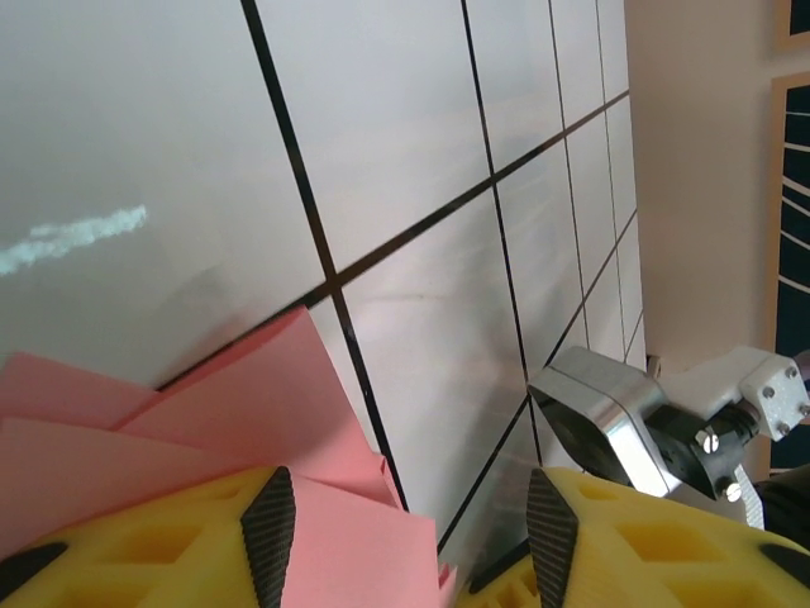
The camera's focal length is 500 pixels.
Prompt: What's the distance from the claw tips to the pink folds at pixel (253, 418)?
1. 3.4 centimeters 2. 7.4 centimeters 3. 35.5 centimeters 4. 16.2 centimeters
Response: 1

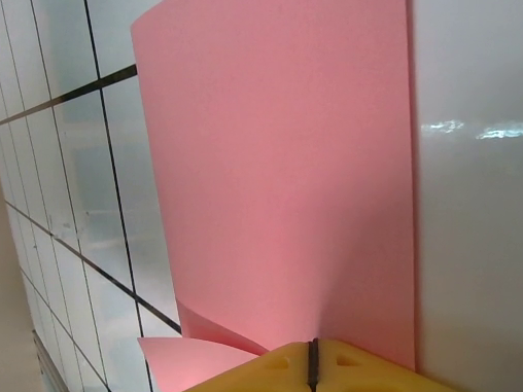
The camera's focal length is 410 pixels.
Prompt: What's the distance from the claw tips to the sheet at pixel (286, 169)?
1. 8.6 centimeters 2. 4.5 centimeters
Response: 2

